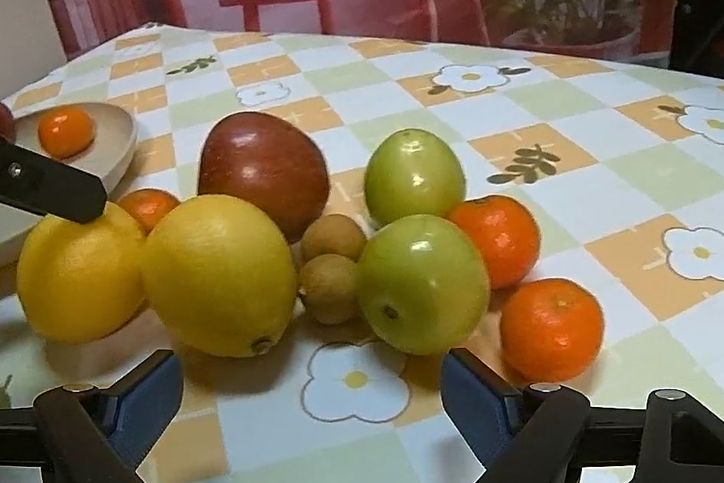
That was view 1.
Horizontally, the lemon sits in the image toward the left.
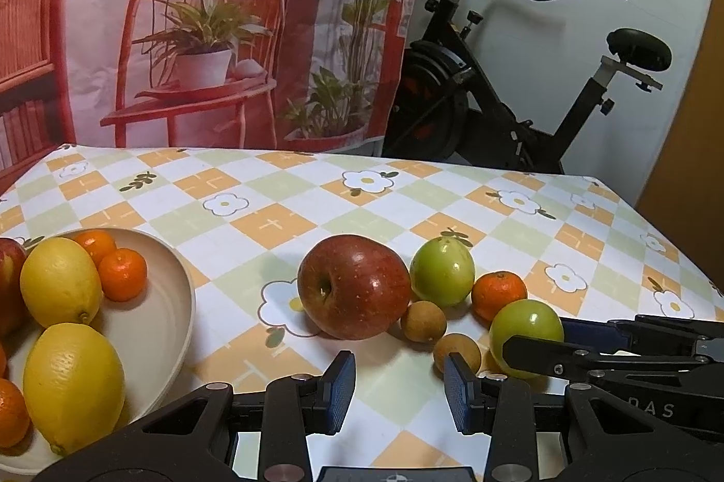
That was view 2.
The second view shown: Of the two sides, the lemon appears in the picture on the left.
